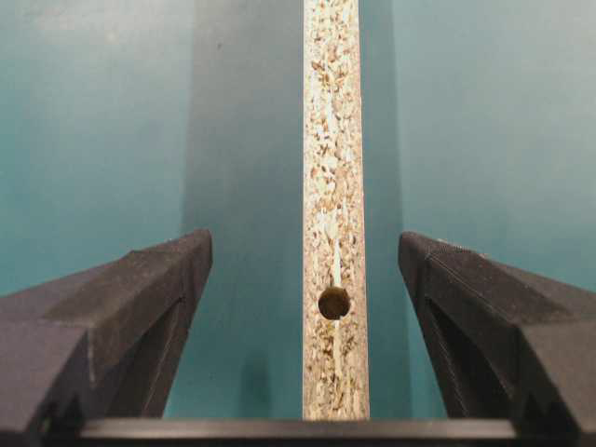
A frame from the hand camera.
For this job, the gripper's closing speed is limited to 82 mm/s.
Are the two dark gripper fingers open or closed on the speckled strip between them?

They are open, with a gap on each side of the strip.

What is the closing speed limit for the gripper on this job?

82 mm/s

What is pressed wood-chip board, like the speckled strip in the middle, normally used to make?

Furniture

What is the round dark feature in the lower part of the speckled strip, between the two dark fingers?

Hole

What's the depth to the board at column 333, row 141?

5.9in.

